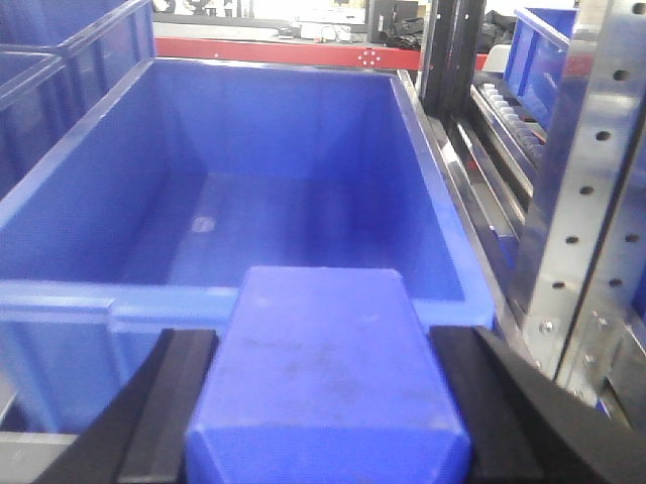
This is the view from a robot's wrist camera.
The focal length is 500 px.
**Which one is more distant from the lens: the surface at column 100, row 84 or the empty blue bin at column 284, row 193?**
the surface at column 100, row 84

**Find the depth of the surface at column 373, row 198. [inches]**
around 28.3 in

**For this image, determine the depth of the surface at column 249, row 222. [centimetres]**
around 66.4 cm

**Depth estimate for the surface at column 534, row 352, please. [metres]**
around 0.430 m

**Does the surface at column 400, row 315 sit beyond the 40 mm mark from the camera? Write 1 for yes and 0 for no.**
1

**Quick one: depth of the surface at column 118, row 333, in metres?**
around 0.303 m

